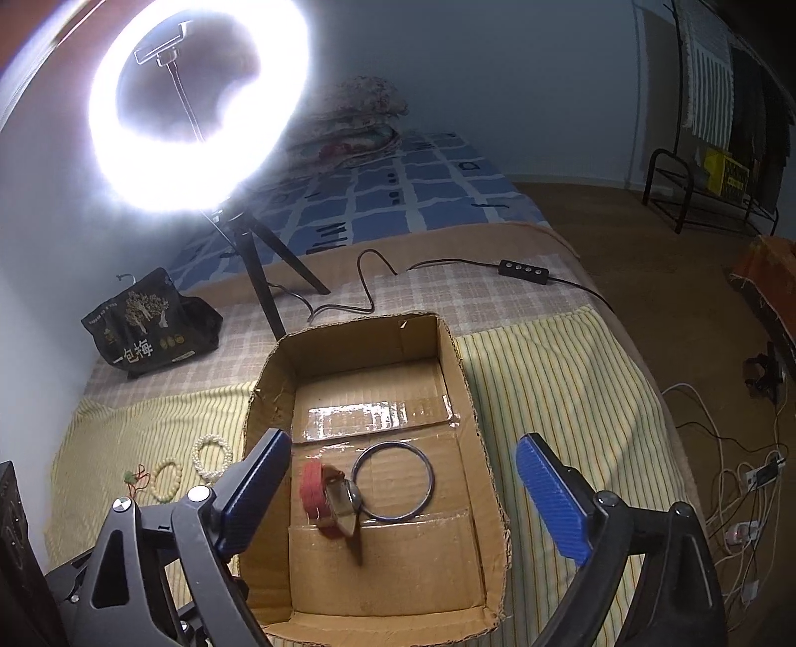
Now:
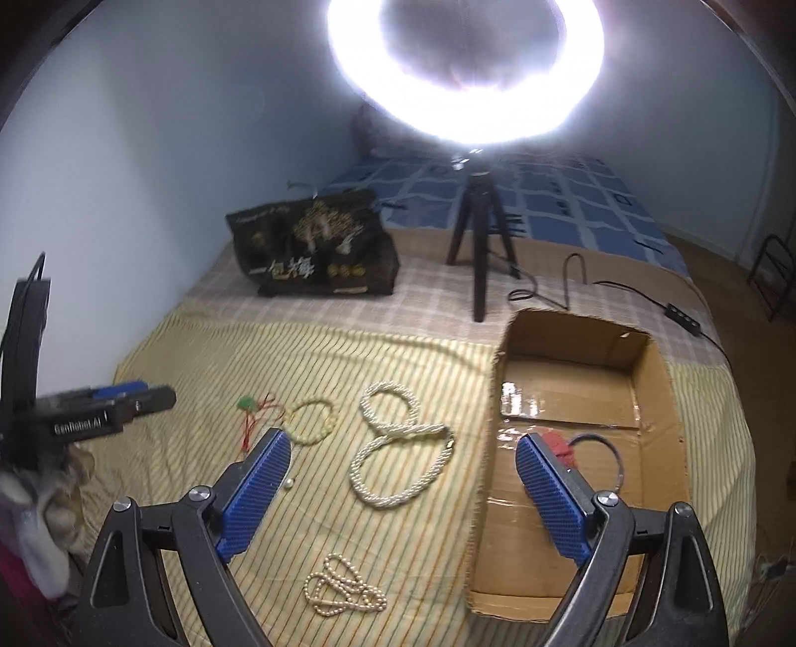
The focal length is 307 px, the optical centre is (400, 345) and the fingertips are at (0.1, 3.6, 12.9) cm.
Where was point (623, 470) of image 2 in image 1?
[434, 474]
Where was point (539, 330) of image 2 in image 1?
[315, 349]
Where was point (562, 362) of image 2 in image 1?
[356, 371]
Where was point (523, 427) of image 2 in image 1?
[313, 450]
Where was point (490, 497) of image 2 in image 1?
[291, 524]
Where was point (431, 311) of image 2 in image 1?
[243, 356]
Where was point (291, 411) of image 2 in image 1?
[154, 476]
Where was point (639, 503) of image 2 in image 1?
[464, 506]
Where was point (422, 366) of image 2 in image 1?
[232, 413]
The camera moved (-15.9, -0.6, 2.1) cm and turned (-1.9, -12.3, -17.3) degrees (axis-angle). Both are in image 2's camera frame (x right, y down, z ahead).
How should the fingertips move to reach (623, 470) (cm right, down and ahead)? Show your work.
Same point in image 1: (434, 474)
Lens distortion: too large to triangulate
Depth ~ 21.0 cm
Right of the camera ~ 20.6 cm
Down from the camera ~ 11.5 cm
From the fingertips = (right, down, depth) - fingertips = (20.6, 11.5, 21.0) - (0.1, 3.6, 12.9) = (20.5, 7.9, 8.1) cm
Between the fingers? no
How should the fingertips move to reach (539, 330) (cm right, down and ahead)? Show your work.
Same point in image 1: (315, 349)
Lens distortion: too large to triangulate
Depth ~ 28.4 cm
Right of the camera ~ 13.9 cm
Down from the camera ~ -1.6 cm
From the fingertips = (right, down, depth) - fingertips = (13.9, -1.6, 28.4) - (0.1, 3.6, 12.9) = (13.8, -5.2, 15.5) cm
Between the fingers? no
